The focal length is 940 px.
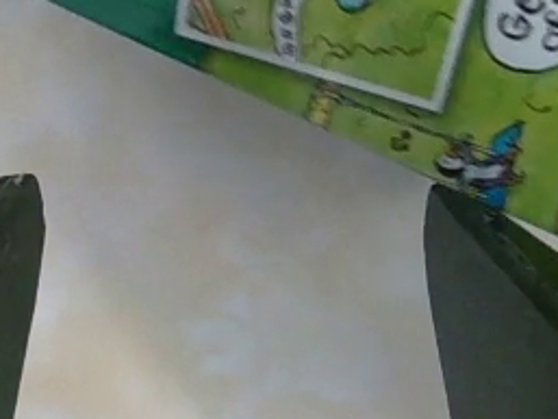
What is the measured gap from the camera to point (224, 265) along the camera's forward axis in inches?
7.07

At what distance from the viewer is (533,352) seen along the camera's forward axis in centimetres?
10.0

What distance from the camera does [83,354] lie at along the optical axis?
0.20 m

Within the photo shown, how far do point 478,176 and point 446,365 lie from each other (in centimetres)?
3.0

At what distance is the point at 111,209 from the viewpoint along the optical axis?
18.2cm

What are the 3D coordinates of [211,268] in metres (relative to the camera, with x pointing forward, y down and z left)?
(0.181, 0.011, 0.013)

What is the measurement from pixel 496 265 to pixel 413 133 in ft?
0.07

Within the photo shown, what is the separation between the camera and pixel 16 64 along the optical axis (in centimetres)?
17.4

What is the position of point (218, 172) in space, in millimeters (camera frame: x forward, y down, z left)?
(171, -7, 11)

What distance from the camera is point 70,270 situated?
0.19 metres

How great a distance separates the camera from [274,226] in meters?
0.17

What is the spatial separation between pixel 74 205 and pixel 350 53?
0.08 m

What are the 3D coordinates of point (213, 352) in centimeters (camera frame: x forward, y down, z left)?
(18.9, 2.8, 1.3)

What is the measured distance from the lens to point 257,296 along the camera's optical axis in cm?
18.0

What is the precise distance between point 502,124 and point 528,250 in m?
0.02

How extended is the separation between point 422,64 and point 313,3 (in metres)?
0.02

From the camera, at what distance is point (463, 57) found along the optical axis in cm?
11.6
